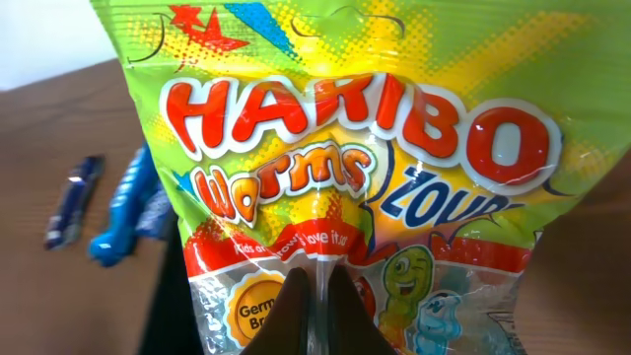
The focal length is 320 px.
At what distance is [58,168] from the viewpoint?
55.5 centimetres

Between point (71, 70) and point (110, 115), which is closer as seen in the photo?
point (110, 115)

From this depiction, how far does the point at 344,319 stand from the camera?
0.063 meters

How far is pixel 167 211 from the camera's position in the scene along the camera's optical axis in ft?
1.289

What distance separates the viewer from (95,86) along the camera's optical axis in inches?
24.30

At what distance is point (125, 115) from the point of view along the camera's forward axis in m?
0.541

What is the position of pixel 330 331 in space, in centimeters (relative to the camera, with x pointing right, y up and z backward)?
(0.4, -3.1, -6.2)

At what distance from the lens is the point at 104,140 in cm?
53.7

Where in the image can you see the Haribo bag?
[344, 148]

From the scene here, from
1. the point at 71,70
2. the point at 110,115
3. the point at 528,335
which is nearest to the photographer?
the point at 528,335

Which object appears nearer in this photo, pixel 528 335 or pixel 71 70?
pixel 528 335

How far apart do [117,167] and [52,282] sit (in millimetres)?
184

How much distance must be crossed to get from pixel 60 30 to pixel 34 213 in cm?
35.8

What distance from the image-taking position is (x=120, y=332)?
0.378 meters

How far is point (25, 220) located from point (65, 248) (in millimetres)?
136

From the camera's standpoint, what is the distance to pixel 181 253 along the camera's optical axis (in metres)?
0.315

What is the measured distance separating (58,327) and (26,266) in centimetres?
14.0

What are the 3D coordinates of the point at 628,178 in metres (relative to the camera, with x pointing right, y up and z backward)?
(0.257, -0.003, -0.258)
